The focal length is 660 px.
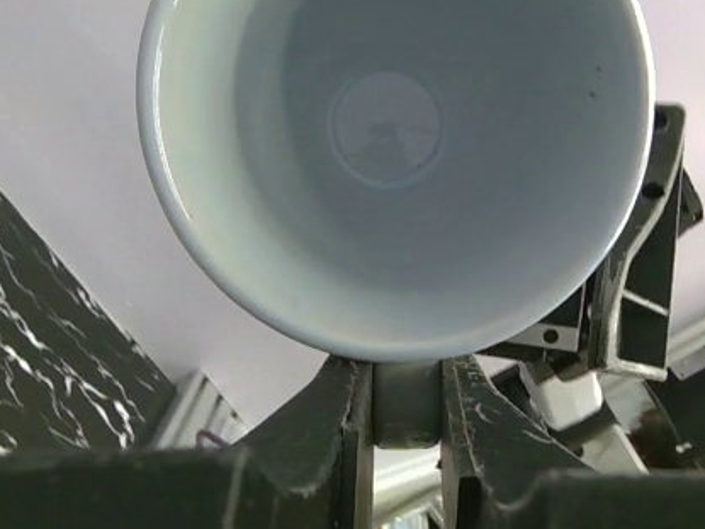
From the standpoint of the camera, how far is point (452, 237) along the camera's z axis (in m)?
0.130

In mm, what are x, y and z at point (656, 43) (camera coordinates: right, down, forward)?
(333, -242, 693)

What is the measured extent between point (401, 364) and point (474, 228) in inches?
1.18

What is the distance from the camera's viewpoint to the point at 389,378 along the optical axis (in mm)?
126

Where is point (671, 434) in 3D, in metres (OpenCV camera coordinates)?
(0.449, 0.240, 0.888)

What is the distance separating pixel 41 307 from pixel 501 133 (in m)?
0.622

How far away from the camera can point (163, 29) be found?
0.111m

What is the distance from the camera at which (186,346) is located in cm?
84.2

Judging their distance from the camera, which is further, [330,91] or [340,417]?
[330,91]

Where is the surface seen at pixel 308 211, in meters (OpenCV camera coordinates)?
(-0.009, -0.010, 0.134)

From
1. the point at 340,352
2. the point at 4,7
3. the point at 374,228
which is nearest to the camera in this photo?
the point at 340,352

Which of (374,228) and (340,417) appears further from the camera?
(374,228)

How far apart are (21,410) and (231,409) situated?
13.15 inches

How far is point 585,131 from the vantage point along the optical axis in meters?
0.115

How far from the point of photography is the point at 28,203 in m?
0.744

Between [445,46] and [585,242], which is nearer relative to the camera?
[585,242]

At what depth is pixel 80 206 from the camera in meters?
0.783

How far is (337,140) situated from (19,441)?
50.3 centimetres

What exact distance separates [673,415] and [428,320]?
921mm

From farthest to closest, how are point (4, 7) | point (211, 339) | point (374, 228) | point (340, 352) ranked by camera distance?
point (211, 339)
point (4, 7)
point (374, 228)
point (340, 352)

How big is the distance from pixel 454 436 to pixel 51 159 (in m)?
0.766

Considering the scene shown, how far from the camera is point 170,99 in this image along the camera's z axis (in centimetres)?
11.3

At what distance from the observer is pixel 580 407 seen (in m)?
0.551
